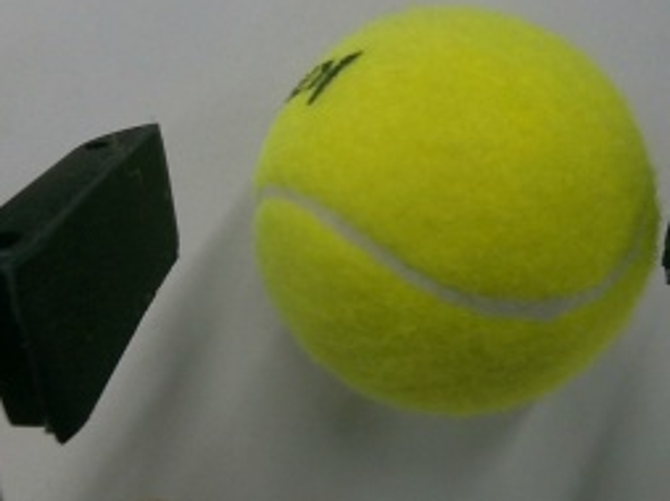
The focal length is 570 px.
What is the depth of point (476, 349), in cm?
7.3
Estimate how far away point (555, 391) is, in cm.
12.9
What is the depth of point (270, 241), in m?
0.083
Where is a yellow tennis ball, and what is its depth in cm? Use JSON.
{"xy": [457, 209], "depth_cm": 6.8}
